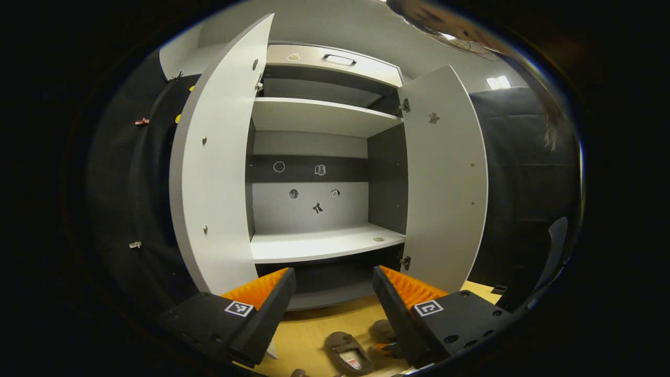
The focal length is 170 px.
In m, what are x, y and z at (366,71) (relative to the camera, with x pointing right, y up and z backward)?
(0.114, 0.485, -0.443)

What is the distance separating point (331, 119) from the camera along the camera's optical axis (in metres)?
0.522

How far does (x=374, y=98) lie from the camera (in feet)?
2.030

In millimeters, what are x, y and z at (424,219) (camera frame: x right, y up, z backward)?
(258, -89, -428)

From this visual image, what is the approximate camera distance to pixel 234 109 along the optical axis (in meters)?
0.202

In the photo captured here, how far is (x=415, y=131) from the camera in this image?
1.456 ft

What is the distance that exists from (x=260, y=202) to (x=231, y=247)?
42.7cm

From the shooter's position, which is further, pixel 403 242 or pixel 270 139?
pixel 270 139

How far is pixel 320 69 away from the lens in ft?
1.344

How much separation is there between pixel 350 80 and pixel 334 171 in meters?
0.426

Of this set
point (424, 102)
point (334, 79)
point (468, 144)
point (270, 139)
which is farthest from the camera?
point (270, 139)

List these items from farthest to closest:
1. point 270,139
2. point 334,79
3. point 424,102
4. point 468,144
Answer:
point 270,139 > point 334,79 > point 424,102 > point 468,144

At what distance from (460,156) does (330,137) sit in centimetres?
52.9

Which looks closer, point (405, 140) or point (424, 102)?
point (424, 102)

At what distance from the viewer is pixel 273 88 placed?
1.699 feet

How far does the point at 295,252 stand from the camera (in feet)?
1.307

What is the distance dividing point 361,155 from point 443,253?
22.35 inches

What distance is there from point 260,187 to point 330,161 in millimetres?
309

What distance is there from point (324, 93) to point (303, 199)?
517mm

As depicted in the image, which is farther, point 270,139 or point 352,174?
point 352,174

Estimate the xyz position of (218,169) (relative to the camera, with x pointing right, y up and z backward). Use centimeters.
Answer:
(-15.0, 3.3, -17.7)

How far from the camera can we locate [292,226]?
0.646m

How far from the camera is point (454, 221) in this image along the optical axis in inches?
12.85
